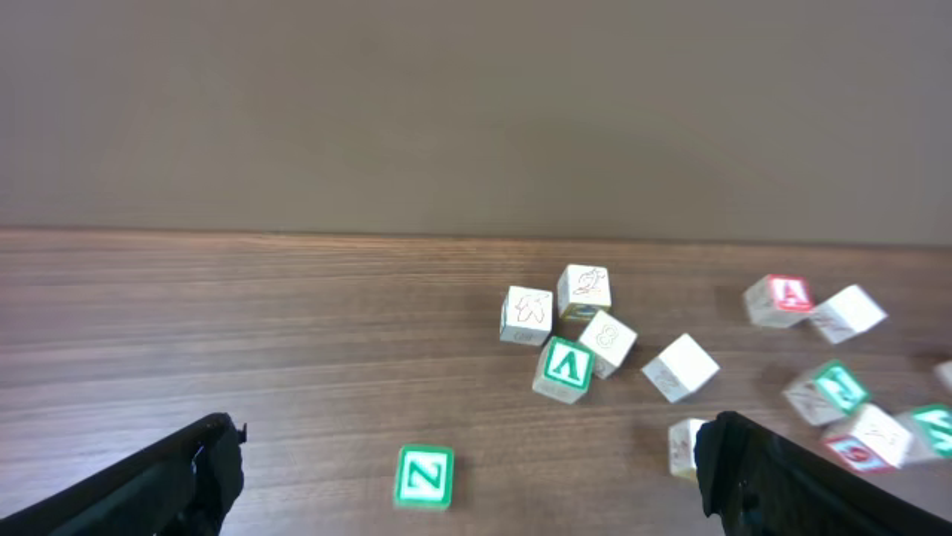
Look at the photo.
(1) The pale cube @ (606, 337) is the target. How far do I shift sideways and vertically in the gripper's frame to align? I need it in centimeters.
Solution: right by 8.7 cm; down by 11.3 cm
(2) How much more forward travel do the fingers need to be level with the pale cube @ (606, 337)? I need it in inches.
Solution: 8.0 in
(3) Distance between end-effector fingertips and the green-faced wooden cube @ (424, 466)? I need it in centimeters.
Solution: 19.5 cm
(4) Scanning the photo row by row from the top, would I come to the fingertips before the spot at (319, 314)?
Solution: no
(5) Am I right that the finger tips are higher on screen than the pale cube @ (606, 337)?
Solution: no
